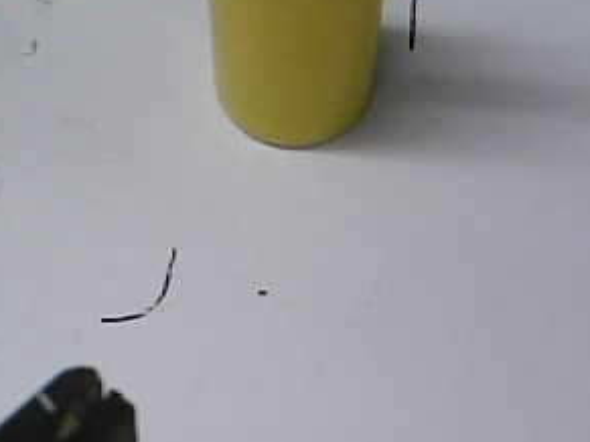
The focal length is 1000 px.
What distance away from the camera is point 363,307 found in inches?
14.34

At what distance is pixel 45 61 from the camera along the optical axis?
41.1cm

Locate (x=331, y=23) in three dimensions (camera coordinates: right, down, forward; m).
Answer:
(0.012, -0.065, 0.325)

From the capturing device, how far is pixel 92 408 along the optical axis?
10.4 centimetres

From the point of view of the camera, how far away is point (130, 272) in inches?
14.53

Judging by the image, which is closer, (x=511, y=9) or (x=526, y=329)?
(x=526, y=329)

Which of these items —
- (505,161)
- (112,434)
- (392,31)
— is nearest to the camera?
(112,434)

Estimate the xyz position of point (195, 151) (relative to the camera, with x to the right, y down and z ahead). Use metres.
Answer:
(-0.039, -0.028, 0.394)

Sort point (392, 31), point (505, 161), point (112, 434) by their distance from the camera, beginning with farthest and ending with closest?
1. point (392, 31)
2. point (505, 161)
3. point (112, 434)

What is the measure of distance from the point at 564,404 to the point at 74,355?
6.72 inches

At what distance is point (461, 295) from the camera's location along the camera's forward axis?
0.367 m

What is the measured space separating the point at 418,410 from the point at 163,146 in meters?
0.142

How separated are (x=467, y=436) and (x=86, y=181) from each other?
0.170 meters

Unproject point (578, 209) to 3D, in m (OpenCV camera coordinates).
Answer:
(0.111, -0.004, 0.385)

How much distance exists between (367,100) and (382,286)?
0.263 ft

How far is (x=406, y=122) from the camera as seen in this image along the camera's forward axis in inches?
15.85

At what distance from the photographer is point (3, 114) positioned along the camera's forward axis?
0.399 meters

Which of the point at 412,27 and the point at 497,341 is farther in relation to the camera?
the point at 412,27

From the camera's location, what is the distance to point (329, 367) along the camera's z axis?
354 millimetres

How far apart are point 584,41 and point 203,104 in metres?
0.167

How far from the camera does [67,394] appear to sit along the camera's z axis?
0.105m

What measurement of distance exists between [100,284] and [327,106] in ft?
0.344
